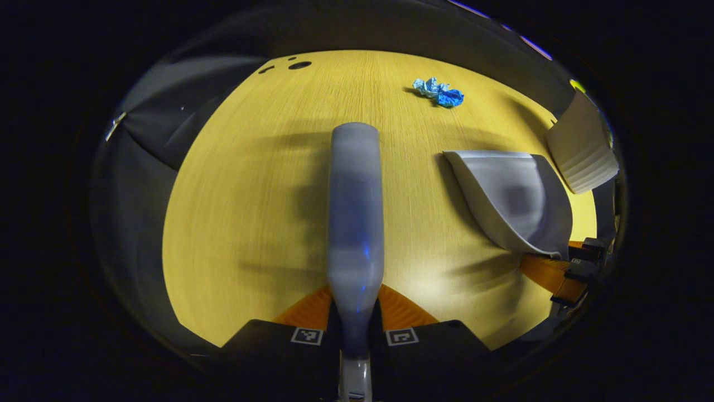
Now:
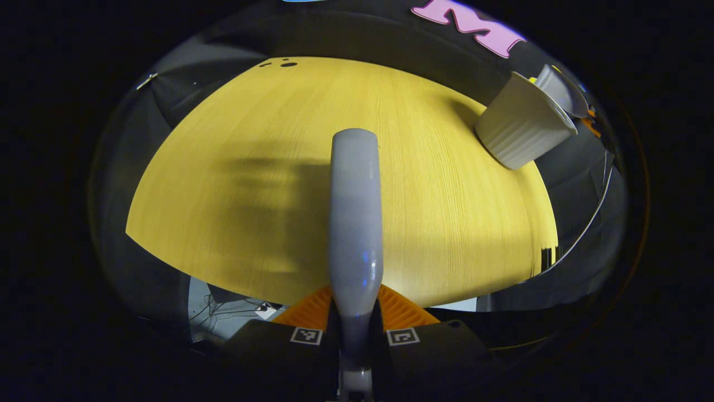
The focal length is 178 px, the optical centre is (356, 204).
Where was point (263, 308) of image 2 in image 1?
hidden
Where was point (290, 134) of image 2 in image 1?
hidden
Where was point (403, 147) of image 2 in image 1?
hidden
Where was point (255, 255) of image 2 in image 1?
hidden
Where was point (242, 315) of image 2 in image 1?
hidden
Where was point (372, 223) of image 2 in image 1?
moved
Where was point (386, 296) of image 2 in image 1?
on the gripper
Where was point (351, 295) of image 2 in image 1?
on the gripper
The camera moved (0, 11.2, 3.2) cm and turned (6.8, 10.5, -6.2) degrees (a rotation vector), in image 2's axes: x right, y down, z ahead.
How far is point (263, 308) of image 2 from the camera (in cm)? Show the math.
In image 1: hidden, so can't triangulate
Depth ≈ 61.5 cm
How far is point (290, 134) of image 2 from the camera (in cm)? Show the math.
In image 1: hidden, so can't triangulate
Depth ≈ 22.6 cm
